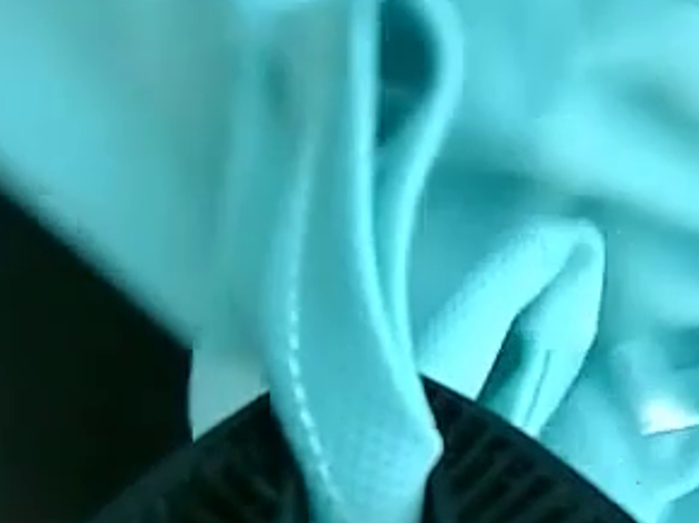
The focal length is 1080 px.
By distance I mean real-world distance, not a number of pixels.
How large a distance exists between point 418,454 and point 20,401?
148mm

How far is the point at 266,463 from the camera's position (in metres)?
0.115

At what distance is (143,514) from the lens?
0.343 ft

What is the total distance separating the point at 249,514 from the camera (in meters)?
0.106

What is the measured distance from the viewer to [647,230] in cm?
19.8

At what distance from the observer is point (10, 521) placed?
0.251 metres

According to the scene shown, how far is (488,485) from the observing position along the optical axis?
4.28 inches

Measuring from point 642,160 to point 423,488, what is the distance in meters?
0.098

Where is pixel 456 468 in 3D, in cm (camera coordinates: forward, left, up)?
(11.2, -1.1, -2.1)

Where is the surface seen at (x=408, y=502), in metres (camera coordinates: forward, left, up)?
(0.116, -0.006, -0.026)

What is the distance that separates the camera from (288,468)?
0.379 ft

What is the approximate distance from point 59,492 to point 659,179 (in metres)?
0.147

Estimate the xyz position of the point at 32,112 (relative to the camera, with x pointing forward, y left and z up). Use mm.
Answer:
(209, 59, 28)

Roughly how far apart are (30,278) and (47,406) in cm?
2.9

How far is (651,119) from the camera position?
0.191 m

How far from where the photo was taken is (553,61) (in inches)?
7.46

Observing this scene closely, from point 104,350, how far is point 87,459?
0.085ft
